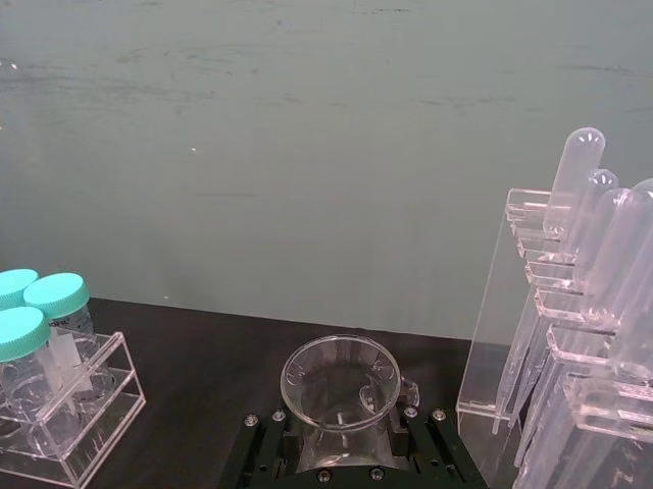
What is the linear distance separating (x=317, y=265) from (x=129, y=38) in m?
0.51

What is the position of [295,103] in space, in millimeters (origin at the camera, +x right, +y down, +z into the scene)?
(-48, -231, 650)

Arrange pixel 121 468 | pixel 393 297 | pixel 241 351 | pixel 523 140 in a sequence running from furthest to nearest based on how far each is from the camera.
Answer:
1. pixel 393 297
2. pixel 523 140
3. pixel 241 351
4. pixel 121 468

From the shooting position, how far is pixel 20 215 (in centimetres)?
87.3

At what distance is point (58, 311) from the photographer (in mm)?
245

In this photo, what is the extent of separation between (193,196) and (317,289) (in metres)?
0.31

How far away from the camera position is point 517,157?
62.5 cm

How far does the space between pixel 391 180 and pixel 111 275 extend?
67.4 cm

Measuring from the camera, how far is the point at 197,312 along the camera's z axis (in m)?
0.43

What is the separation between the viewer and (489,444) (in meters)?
0.29

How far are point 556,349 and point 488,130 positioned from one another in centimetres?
55.5

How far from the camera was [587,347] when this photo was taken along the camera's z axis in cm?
13.5

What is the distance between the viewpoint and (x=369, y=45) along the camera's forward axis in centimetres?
58.5

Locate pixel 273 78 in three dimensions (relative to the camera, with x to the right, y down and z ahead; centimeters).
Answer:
(-8.1, -26.6, 63.6)

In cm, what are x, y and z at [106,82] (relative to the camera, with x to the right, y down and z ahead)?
(-37.6, -28.3, 68.6)

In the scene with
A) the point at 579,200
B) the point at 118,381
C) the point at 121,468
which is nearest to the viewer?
the point at 579,200

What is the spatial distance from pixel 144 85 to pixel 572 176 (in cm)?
69.4

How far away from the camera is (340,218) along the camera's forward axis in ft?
2.44

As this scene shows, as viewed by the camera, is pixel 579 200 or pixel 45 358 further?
pixel 45 358

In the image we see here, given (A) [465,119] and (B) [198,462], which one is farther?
(A) [465,119]

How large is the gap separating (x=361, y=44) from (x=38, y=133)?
2.072ft

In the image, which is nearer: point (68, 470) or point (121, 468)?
point (68, 470)

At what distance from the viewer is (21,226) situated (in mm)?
888
